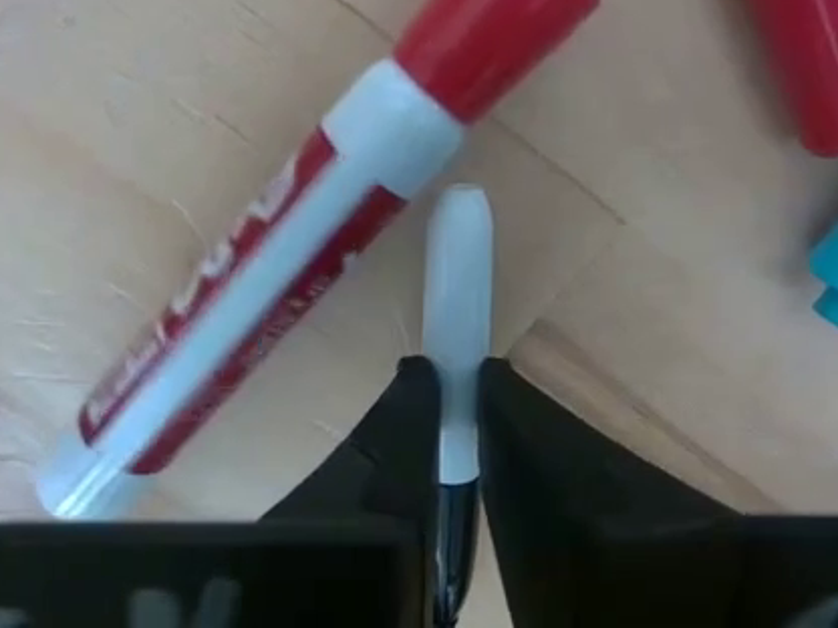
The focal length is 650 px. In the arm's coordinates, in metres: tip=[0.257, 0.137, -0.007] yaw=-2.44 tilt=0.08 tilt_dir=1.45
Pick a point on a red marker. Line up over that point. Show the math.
Red marker: at (514, 1)
Going straight down, the gripper lands at: (454, 361)
Error right in the image ≈ 0.004 m
Error up in the image ≈ 0.059 m
Image right, in the arm's axes = (cos(yaw), sin(yaw)) = (cos(-2.44), sin(-2.44)) = (-0.764, -0.645)
Image up, in the arm's axes = (-sin(yaw), cos(yaw)) = (0.645, -0.764)
Move = error right × image right + error up × image up = 0.004 × (-0.764, -0.645) + 0.059 × (0.645, -0.764) = (0.035, -0.048) m
New position = tip + move = (0.257, 0.137) + (0.035, -0.048) = (0.292, 0.089) m
Distance to move = √(0.035² + (-0.048)²) = 0.059 m
Lined up before the move (within 0.02 m)? 0.059 ≥ 0.02, so no
